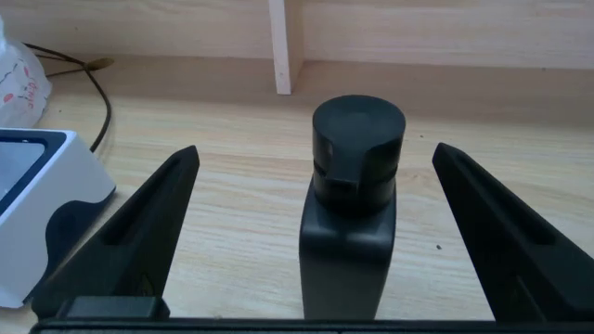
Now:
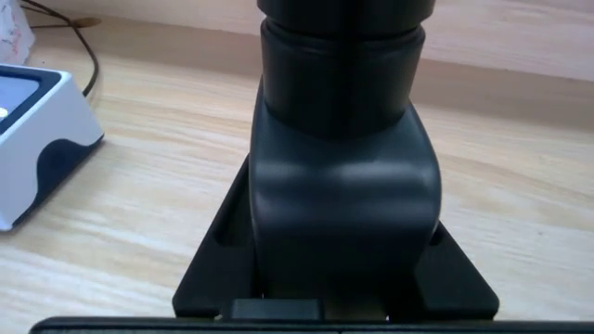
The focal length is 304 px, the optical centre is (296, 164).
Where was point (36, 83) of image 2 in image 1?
[42, 147]
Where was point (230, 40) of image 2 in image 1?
[240, 67]
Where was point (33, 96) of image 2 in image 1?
[38, 162]
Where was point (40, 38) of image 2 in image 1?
[56, 86]
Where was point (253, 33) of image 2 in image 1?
[264, 57]
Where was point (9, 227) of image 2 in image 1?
[20, 305]
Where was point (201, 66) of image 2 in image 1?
[212, 99]
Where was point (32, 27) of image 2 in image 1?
[48, 76]
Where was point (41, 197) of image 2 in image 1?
[53, 265]
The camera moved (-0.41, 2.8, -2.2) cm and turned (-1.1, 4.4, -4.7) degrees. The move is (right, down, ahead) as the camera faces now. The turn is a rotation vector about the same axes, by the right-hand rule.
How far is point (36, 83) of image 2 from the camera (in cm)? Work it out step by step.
Match in image 1: (42, 147)
Lens distortion: small
With the camera's turn undone = (42, 147) rotated by (1.1, -4.4, 4.7) degrees = (2, 116)
Shift in x = 2 - 36 = -34 px
Pixels from centre = 2 - 296 = -294 px
Depth = (focal length × move right - pixels from centre × move ahead) / shift = (304 × (-0.41) - (-294) × (-2.2)) / (-34) = (-124.64 - 646.8) / (-34) = -771.44 / (-34) = 22.7 cm
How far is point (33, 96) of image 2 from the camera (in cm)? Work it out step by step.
Match in image 1: (38, 162)
Lens distortion: small
With the camera's turn undone = (38, 162) rotated by (1.1, -4.4, 4.7) degrees = (-4, 132)
Shift in x = -4 - 33 = -37 px
Pixels from centre = -4 - 296 = -300 px
Depth = (focal length × move right - pixels from centre × move ahead) / shift = (304 × (-0.41) - (-300) × (-2.2)) / (-37) = (-124.64 - 660) / (-37) = -784.64 / (-37) = 21.2 cm
